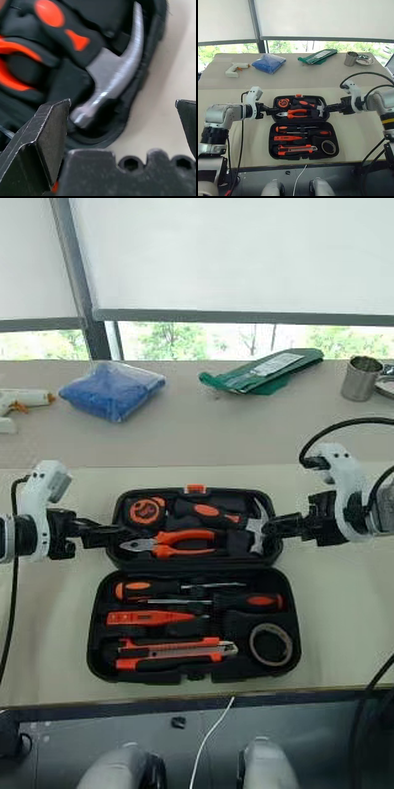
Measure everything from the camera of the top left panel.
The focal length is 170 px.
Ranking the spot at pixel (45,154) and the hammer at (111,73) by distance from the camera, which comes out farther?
hammer at (111,73)

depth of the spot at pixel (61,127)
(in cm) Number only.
8.9

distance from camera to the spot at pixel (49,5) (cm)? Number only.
15.6

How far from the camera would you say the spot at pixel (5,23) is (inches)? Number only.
7.1

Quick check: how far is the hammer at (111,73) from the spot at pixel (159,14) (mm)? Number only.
53

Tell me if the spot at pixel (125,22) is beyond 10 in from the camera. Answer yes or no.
no

